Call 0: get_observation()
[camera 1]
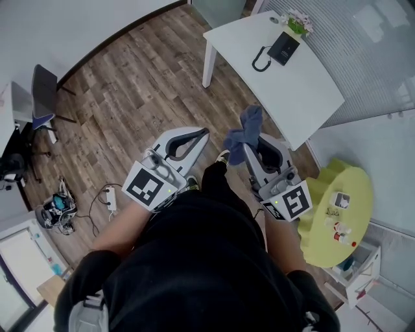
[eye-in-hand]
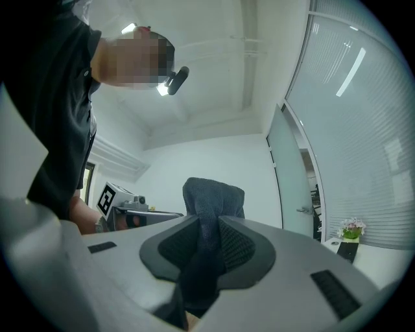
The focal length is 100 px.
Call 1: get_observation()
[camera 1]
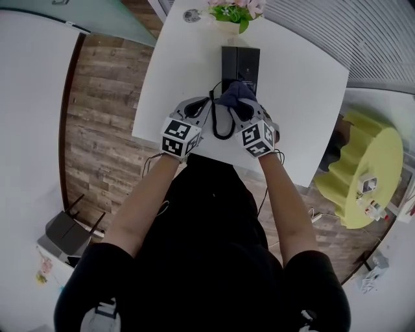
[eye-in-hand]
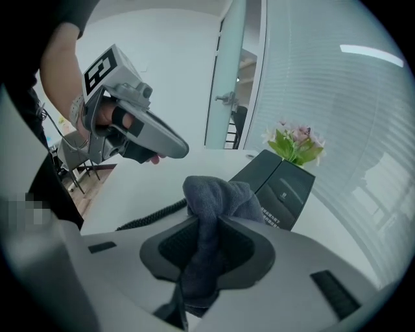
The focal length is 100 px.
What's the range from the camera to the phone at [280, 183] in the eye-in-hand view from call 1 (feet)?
0.5
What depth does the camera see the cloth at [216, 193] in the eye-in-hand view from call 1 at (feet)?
0.4
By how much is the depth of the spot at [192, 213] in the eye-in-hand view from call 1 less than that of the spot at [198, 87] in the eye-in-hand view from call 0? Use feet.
5.7
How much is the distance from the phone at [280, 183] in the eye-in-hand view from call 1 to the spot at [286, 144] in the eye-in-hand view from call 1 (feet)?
0.6
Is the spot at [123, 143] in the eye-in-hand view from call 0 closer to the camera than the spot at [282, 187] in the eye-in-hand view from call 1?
No
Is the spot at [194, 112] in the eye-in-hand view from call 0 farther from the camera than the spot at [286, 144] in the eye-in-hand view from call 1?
Yes
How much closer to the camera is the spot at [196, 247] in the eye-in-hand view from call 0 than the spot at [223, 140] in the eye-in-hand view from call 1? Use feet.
1.8
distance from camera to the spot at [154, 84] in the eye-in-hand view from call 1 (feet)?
3.1
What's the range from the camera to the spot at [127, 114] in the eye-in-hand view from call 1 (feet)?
0.3
